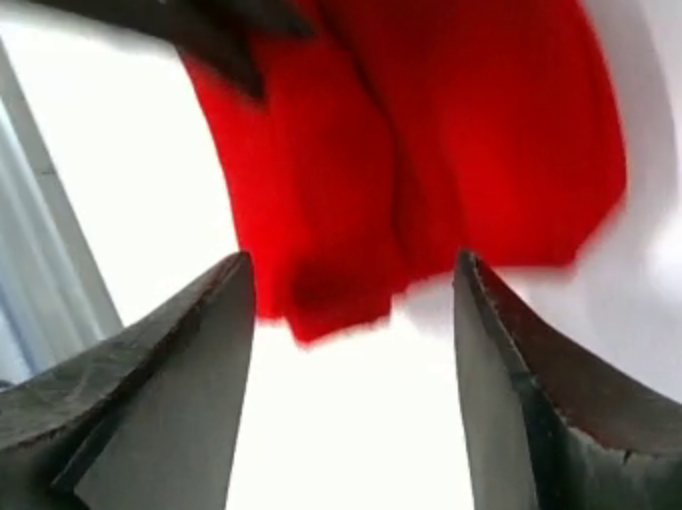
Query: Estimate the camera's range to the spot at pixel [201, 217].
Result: 24.2 centimetres
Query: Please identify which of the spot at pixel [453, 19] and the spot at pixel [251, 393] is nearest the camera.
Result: The spot at pixel [453, 19]
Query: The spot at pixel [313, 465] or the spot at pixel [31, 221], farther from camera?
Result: The spot at pixel [31, 221]
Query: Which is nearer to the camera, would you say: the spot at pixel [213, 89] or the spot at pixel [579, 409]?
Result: The spot at pixel [579, 409]
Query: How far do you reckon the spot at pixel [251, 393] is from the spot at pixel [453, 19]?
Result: 15.3 centimetres
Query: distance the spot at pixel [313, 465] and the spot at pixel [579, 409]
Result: 18.6 centimetres
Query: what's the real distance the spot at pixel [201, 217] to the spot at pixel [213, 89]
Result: 8.5 centimetres
